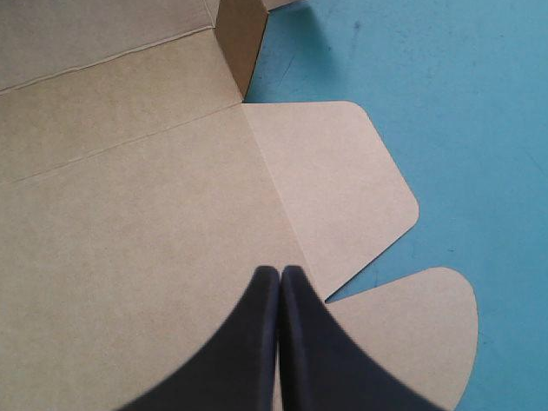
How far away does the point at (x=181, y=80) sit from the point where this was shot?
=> approx. 37.6 centimeters
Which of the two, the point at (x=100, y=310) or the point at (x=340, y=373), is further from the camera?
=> the point at (x=100, y=310)
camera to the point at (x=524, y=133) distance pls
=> approx. 34.9 centimeters
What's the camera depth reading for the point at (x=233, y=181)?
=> approx. 34.0 centimeters
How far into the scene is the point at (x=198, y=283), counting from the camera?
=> approx. 31.2 centimeters
